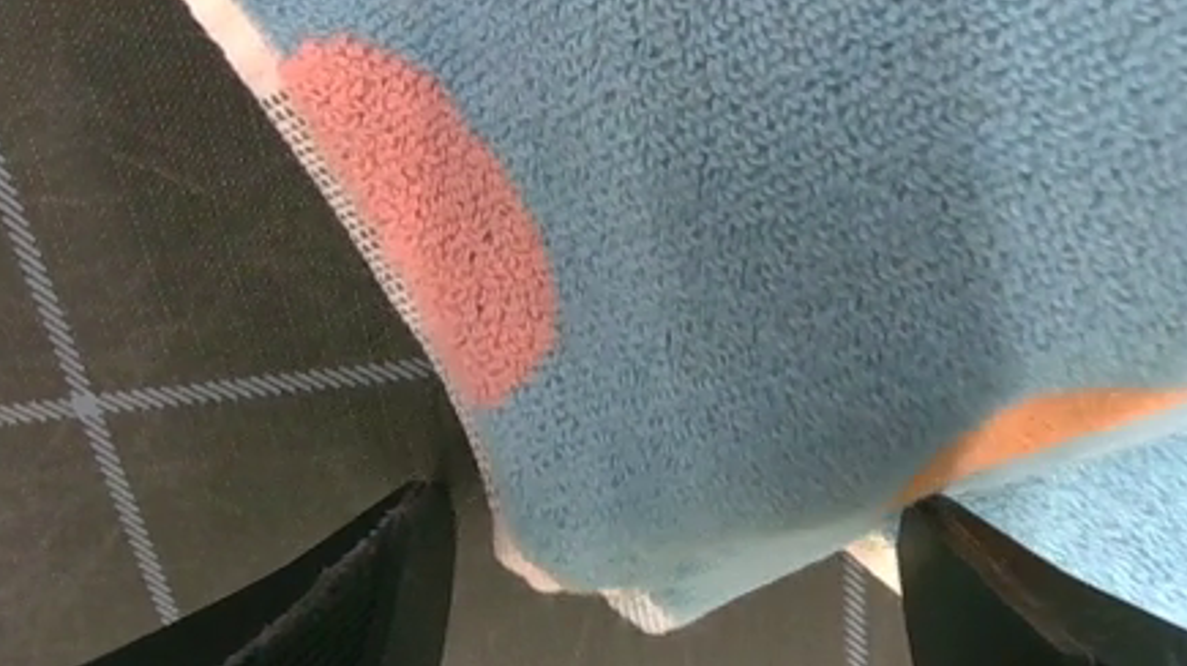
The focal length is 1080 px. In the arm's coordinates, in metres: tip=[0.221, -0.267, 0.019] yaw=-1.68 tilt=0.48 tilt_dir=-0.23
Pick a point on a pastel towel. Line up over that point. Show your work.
Pastel towel: at (825, 126)
Where the gripper would land: (674, 524)
Error right in the picture: about 0.017 m
Error up in the picture: about 0.056 m
Picture right, in the arm's axes = (cos(yaw), sin(yaw)) = (cos(-1.68), sin(-1.68)) = (-0.109, -0.994)
Picture up, in the arm's axes = (-sin(yaw), cos(yaw)) = (0.994, -0.109)
Move = error right * picture right + error up * picture up = 0.017 * (-0.109, -0.994) + 0.056 * (0.994, -0.109) = (0.054, -0.023) m
Goal = tip + move = (0.221, -0.267) + (0.054, -0.023) = (0.275, -0.290) m
Length of the move = sqrt(0.054^2 + (-0.023)^2) = 0.059 m
Lined up to begin with (within 0.02 m)? 0.059 >= 0.02, so no
